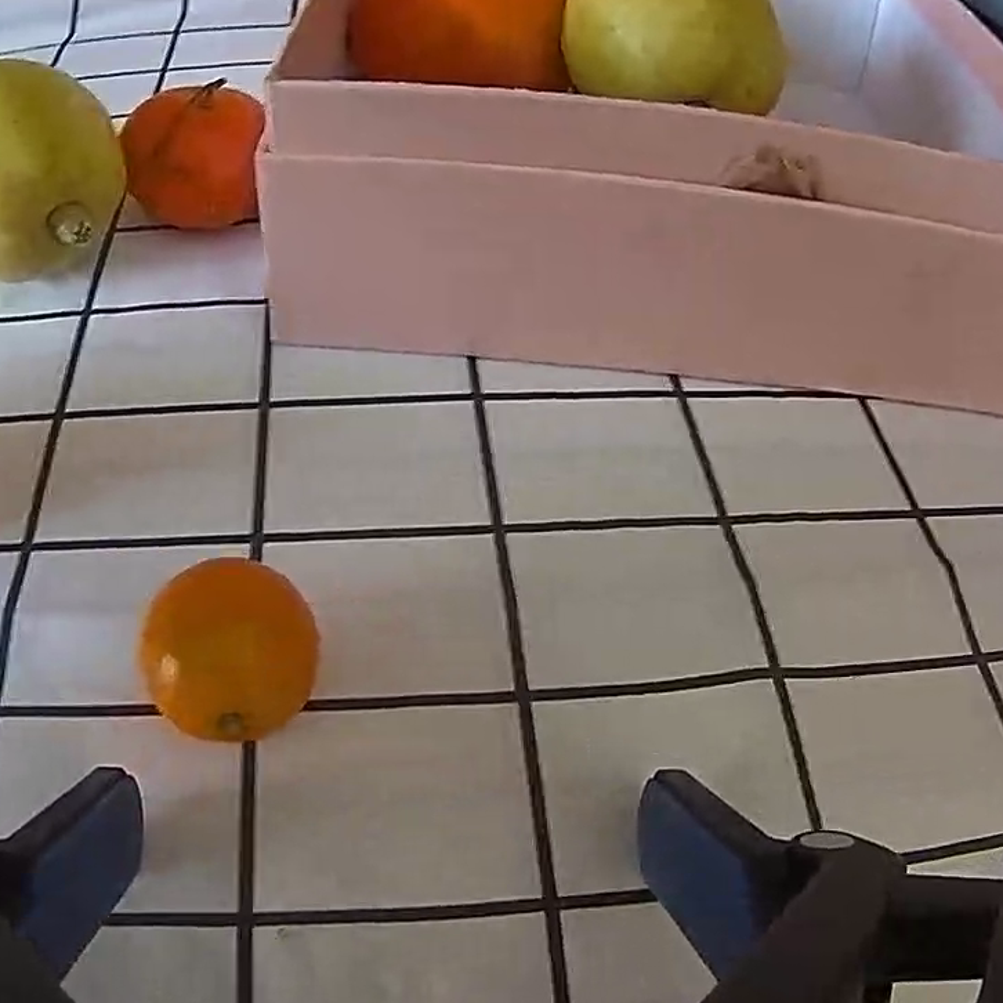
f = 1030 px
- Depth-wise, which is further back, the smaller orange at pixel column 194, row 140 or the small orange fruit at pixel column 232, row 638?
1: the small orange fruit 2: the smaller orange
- 2
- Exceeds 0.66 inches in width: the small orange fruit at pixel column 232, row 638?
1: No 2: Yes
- 2
